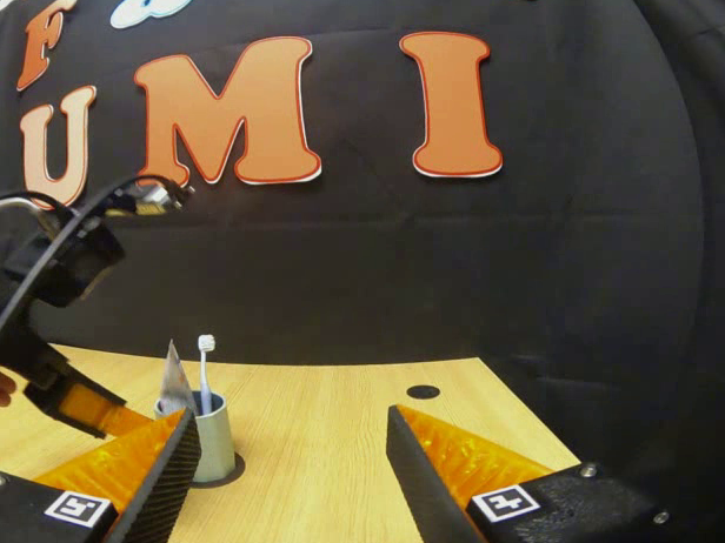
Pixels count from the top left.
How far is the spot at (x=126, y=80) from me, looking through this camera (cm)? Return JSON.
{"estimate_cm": 56.4}

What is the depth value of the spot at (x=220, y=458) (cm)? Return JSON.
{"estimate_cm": 32.3}

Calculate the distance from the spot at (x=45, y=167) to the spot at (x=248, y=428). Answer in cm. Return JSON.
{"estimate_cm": 81.0}

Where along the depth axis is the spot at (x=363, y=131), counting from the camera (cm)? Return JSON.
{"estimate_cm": 58.7}

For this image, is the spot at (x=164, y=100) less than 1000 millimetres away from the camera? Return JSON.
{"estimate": true}

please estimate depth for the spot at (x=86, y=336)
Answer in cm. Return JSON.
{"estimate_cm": 69.4}

